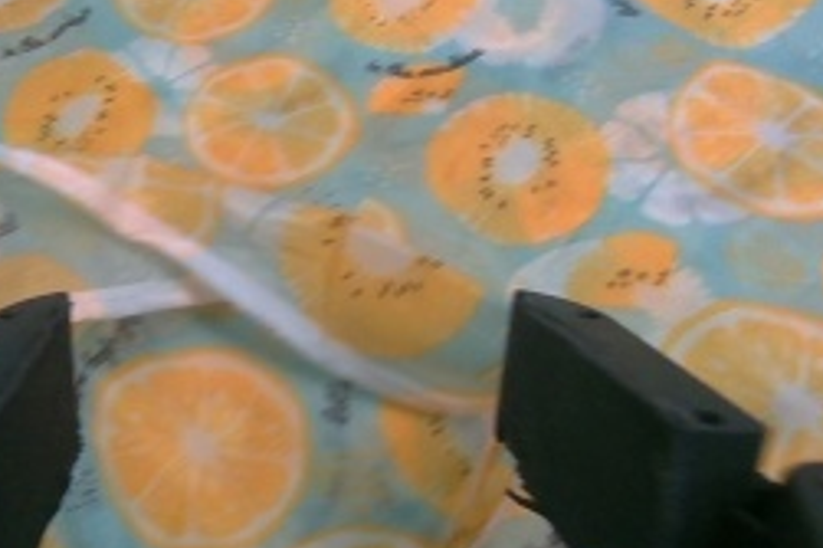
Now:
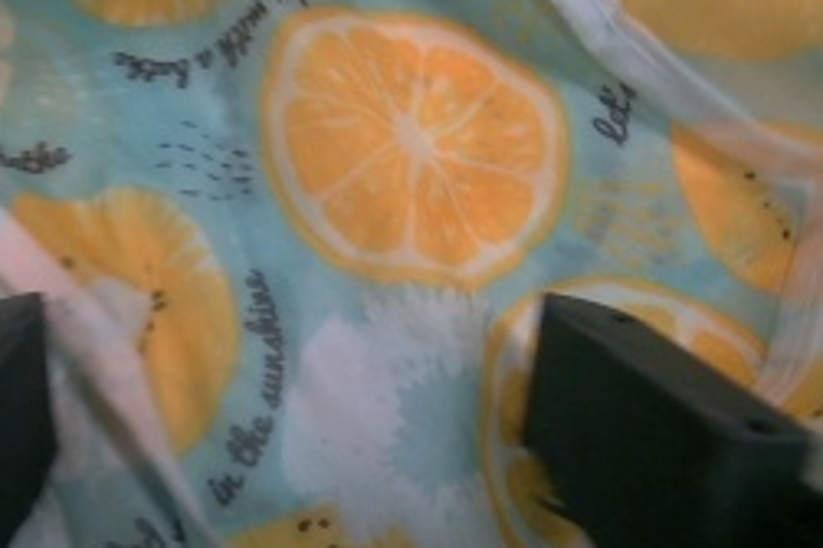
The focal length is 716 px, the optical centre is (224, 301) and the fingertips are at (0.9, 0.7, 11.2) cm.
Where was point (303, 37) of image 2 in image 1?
[112, 393]
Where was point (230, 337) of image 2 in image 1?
out of view
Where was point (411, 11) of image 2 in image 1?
[200, 345]
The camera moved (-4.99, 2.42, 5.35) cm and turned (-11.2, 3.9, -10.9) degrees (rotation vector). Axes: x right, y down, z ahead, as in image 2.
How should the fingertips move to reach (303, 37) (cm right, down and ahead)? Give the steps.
Match in image 1: (112, 393)
Lens distortion: small
With the camera's turn undone = (112, 393) rotated by (11.2, -3.9, 10.9) degrees = (60, 226)
Disparity in x = 60 − 303 = -243 px
Pixels from centre = 60 − 224 = -164 px
Depth = (focal length × move right − pixels from centre × move ahead) / disparity = (716 × (-4.99) − (-164) × 5.35) / (-243) = (-3572.84 − (-877.4)) / (-243) = -2695.44 / (-243) = 11.1 cm
Right of the camera = (x − centre x) × depth / focal length = (303 − 224) × 11.1 / 716 = 1.2 cm
Down from the camera = (y − centre y) × depth / focal length = (37 − 301) × 11.1 / 716 = -4.1 cm
From the fingertips = (right, down, depth) − fingertips = (1.2, -4.1, 11.1) − (0.9, 0.7, 11.2) = (0.3, -4.8, -0.1) cm
Would the fingertips close on that exact spot? no
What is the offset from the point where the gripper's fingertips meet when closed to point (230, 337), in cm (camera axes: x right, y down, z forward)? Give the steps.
Match in image 1: out of view, so can't triangulate
Depth by eye ≈ 10.4 cm
Right of the camera = (x − centre x) × depth / focal length = (230 − 224) × 10.4 / 716 = 0.1 cm
Down from the camera = (y − centre y) × depth / focal length = (337 − 301) × 10.4 / 716 = 0.5 cm
From the fingertips = (right, down, depth) − fingertips = (0.1, 0.5, 10.4) − (0.9, 0.7, 11.2) = (-0.8, -0.2, -0.8) cm
Would the fingertips close on that exact spot? yes
